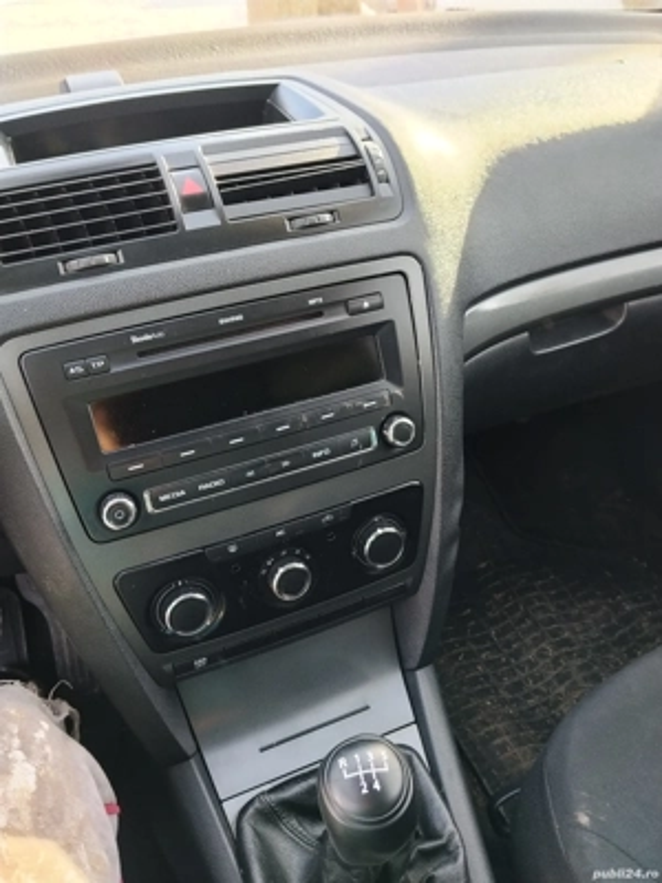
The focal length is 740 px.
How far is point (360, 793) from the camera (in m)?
0.41
